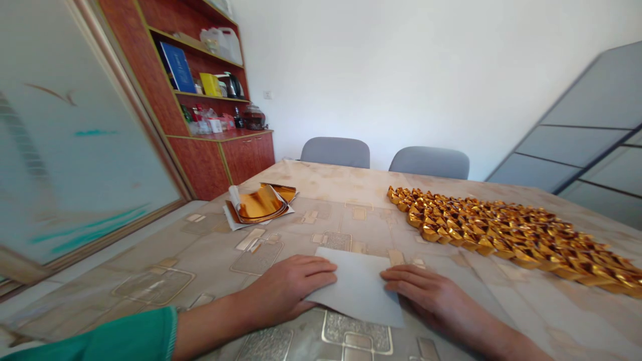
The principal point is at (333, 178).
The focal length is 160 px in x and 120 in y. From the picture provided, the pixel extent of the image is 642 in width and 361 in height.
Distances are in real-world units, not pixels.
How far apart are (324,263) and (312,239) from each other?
0.290 feet

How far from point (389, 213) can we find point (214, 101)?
6.309ft

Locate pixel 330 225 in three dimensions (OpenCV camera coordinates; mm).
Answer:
(-8, 156, 394)

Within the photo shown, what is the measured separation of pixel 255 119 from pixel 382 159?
143.0 cm

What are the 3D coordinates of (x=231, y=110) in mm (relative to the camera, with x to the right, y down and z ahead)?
(-1052, -937, 1635)

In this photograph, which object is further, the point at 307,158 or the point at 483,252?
the point at 307,158

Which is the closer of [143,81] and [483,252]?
[483,252]

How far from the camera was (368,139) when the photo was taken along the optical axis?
164.3 centimetres

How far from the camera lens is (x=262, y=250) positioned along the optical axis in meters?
0.312

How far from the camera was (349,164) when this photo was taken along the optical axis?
0.921m

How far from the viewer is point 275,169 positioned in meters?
0.724

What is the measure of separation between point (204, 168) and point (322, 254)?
1.434 metres

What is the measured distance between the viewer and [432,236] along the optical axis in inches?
14.80

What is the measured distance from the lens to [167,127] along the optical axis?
1090 mm

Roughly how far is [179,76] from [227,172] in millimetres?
856

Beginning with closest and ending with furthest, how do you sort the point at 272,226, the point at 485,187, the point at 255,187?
the point at 272,226
the point at 255,187
the point at 485,187

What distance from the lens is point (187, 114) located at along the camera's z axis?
118.9 cm

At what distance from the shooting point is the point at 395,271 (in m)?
0.263

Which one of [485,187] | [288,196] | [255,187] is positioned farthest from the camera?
[485,187]

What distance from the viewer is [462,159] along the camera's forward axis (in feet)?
2.738

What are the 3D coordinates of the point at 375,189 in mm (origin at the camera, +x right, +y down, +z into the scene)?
(165, 57, 613)

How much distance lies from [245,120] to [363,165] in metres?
1.494

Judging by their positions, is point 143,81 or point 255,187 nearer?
point 255,187
